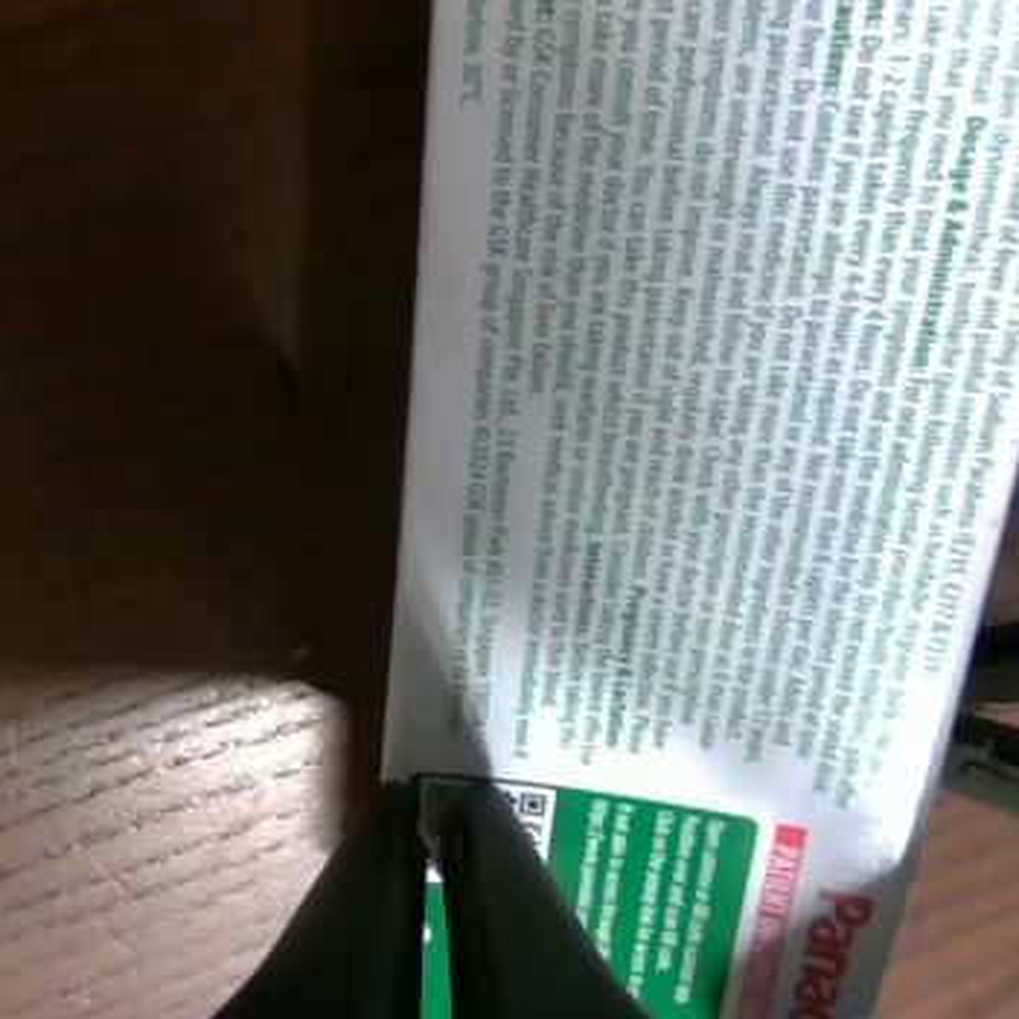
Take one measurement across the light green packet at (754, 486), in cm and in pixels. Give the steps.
Real size ≈ 5.2 cm
Edge pixels: (410, 464), (1005, 503)
Size in pixels = sqrt((1005 - 410)^2 + (503 - 464)^2) = 596 px
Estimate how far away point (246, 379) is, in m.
0.096
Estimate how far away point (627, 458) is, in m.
0.082
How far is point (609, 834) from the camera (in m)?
0.094
